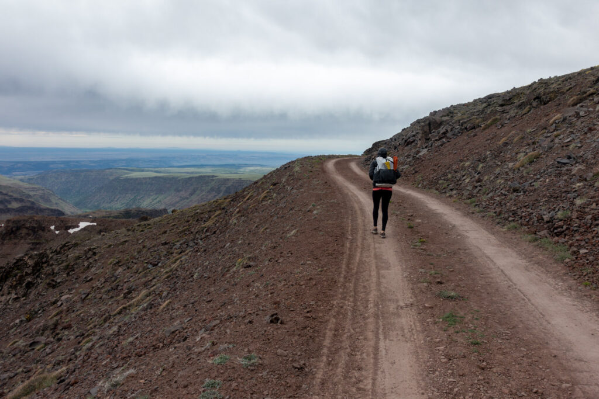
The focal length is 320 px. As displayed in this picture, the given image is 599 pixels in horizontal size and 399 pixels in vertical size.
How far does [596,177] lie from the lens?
500 inches

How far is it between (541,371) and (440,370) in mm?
1484

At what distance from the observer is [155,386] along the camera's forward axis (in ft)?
20.0

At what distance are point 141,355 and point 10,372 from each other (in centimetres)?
1221

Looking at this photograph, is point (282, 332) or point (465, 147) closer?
point (282, 332)

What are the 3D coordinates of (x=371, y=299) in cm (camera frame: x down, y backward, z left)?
(243, -767, -173)

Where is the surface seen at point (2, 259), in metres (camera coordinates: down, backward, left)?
(11.14, -59.22, 55.55)

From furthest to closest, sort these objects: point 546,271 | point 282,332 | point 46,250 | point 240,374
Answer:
point 46,250 → point 546,271 → point 282,332 → point 240,374

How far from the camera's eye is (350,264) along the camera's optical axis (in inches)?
388

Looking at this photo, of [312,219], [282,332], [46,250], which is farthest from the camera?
[46,250]

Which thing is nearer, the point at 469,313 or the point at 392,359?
the point at 392,359

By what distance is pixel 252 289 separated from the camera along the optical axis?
9.93 metres

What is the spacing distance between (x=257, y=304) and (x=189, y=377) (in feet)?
9.17

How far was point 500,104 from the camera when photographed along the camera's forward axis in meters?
36.1

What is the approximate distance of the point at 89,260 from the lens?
94.8ft

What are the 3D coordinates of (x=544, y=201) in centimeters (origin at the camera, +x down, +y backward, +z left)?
(7, -1352, -1046)

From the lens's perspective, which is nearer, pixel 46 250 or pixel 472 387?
pixel 472 387

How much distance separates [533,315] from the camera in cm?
668

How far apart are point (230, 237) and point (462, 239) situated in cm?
1487

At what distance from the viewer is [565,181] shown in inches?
548

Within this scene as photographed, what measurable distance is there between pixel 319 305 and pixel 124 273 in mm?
20529

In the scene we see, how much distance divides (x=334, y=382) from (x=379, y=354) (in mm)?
1033

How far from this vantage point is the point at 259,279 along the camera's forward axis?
420 inches
